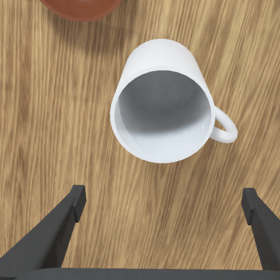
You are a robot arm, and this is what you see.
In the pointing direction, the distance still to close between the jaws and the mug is 183 mm.
